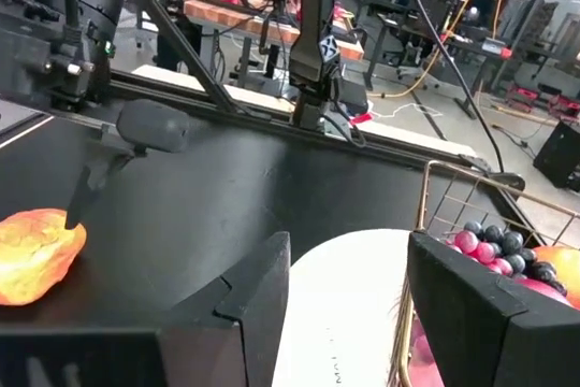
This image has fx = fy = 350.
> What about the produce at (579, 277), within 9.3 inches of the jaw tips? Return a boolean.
false
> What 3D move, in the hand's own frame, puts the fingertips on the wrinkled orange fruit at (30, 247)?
left: 9 inches, then down: 3 inches, then forward: 5 inches
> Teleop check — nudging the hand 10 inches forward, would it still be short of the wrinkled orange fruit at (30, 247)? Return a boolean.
false
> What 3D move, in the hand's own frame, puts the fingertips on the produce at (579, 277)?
right: 9 inches, then down: 5 inches, then forward: 7 inches
